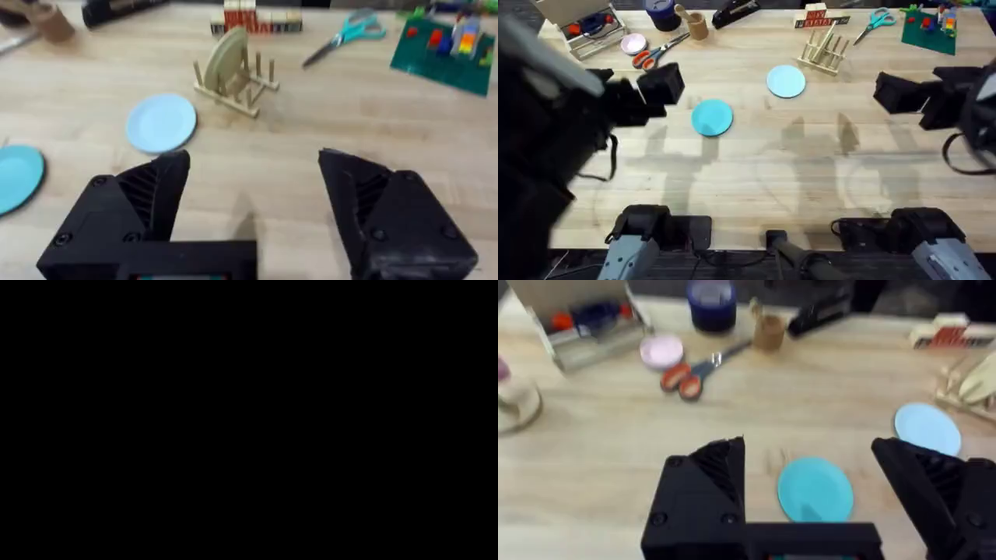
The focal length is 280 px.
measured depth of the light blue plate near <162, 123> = 46.9 centimeters
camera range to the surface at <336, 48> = 54.7 centimeters
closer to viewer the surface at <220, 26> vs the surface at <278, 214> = The surface at <278, 214>
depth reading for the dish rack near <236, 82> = 50.6 centimeters
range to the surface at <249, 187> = 41.5 centimeters
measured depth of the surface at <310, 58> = 52.5 centimeters
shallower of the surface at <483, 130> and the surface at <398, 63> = The surface at <483, 130>
